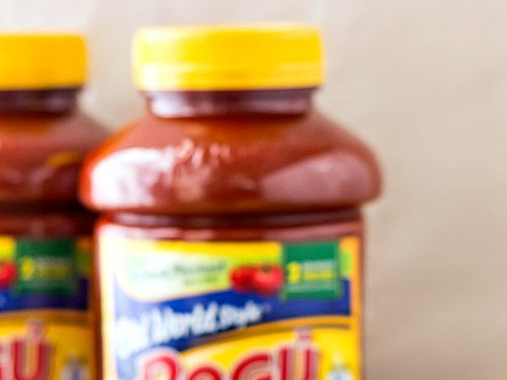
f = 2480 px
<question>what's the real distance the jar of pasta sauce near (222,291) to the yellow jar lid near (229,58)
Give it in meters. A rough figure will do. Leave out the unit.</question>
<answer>0.09</answer>
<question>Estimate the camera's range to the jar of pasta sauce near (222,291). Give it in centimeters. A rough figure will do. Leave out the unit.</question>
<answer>94</answer>
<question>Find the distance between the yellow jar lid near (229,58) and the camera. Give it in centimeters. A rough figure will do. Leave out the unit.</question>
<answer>94</answer>
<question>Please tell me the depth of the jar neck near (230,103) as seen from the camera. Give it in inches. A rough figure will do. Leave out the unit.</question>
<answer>37</answer>
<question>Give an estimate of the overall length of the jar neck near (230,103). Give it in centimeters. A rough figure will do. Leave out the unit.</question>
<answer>6</answer>
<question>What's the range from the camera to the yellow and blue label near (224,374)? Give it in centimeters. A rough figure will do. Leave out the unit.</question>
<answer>94</answer>
